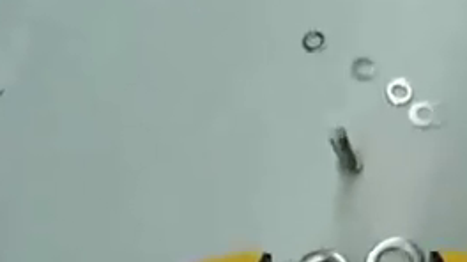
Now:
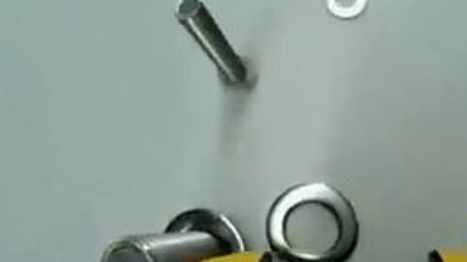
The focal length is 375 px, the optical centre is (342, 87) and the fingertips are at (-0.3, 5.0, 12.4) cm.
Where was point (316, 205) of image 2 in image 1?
[397, 250]
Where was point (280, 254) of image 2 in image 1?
out of view
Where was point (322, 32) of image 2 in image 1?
[407, 138]
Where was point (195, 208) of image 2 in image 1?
[320, 248]
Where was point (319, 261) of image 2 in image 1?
out of view
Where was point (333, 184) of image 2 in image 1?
[409, 238]
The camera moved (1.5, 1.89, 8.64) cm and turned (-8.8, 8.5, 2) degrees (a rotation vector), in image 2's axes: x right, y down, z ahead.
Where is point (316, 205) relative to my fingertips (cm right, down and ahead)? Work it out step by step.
Same point in image 1: (397, 250)
Lens distortion: too large to triangulate
Depth: about 14.6 cm
Right of the camera: about -1.1 cm
Down from the camera: about 4.8 cm
Offset = (right, down, depth) - fingertips = (-1.1, 4.8, 14.6) - (-0.3, 5.0, 12.4) = (-0.8, -0.2, 2.2) cm
If I closed now, would that point be between the fingertips? no
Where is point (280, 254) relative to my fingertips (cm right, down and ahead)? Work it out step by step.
Same point in image 1: out of view, so can't triangulate
Depth: about 13.8 cm
Right of the camera: about -2.5 cm
Down from the camera: about 6.7 cm
Offset = (right, down, depth) - fingertips = (-2.5, 6.7, 13.8) - (-0.3, 5.0, 12.4) = (-2.2, 1.7, 1.4) cm
If I closed now, would that point be between the fingertips? maybe
